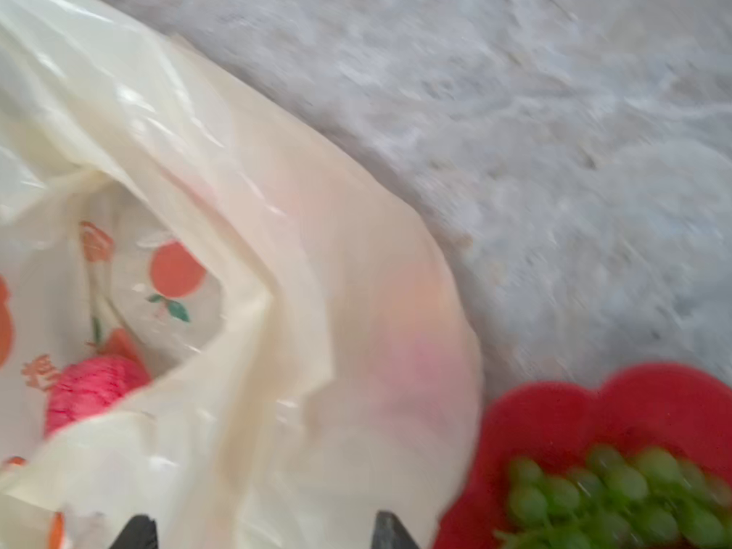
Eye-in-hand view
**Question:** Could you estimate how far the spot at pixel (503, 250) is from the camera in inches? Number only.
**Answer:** 15.4

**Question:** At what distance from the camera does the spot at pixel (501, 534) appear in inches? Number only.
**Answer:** 12.6

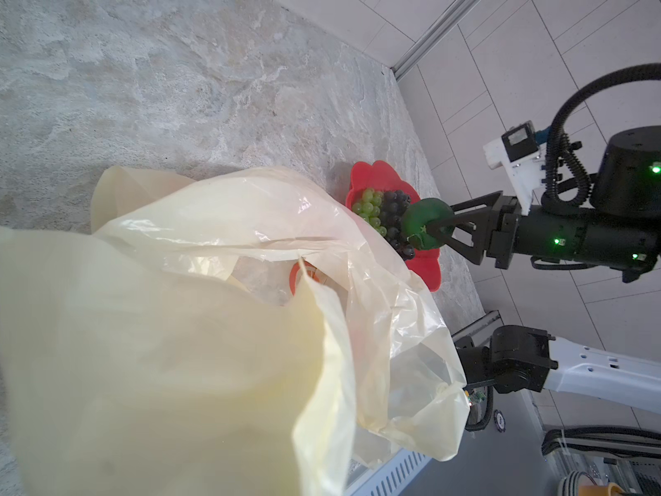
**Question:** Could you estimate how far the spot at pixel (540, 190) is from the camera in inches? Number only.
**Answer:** 14.3

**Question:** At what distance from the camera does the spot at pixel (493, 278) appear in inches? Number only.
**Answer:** 31.6

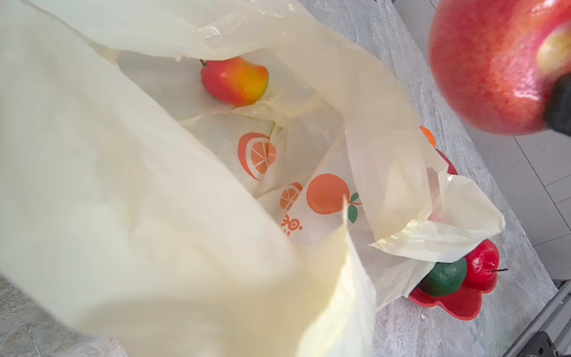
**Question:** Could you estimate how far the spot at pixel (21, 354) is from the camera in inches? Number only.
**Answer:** 8.6

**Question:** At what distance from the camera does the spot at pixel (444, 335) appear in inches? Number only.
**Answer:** 16.9

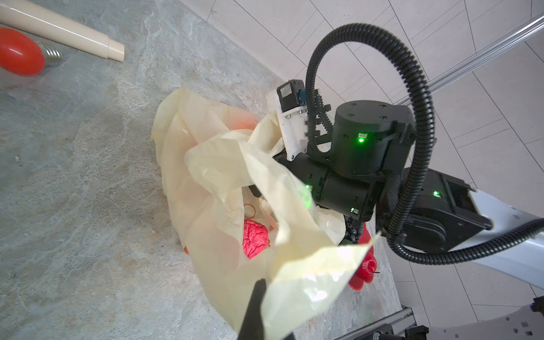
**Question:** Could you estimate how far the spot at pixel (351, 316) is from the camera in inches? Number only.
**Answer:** 18.3

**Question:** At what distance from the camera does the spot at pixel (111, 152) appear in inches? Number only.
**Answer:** 10.2

